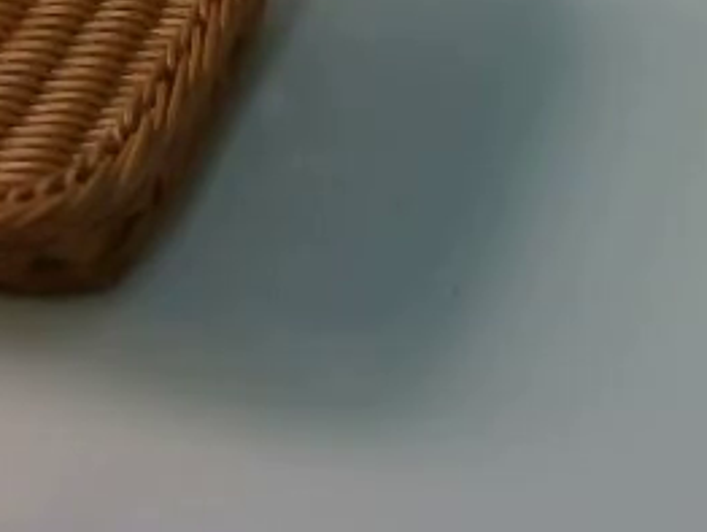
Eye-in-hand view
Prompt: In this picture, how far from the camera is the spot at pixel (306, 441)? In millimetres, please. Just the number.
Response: 472

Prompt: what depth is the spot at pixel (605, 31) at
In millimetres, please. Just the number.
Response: 574

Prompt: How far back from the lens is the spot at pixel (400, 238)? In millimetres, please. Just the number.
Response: 518

